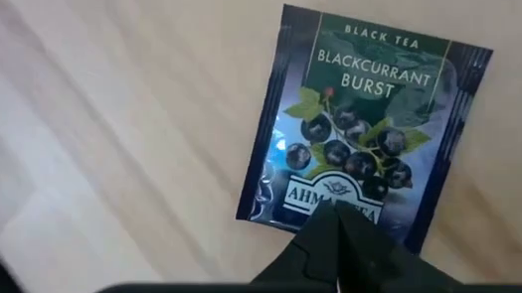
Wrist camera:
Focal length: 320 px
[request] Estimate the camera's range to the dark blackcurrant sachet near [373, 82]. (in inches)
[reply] 3.7in
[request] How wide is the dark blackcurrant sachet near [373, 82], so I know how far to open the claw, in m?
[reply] 0.058m
